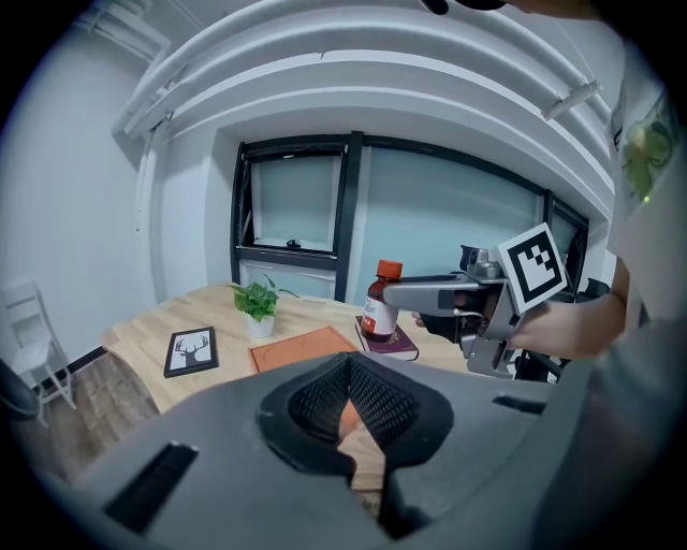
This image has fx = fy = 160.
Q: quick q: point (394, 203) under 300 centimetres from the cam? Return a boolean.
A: True
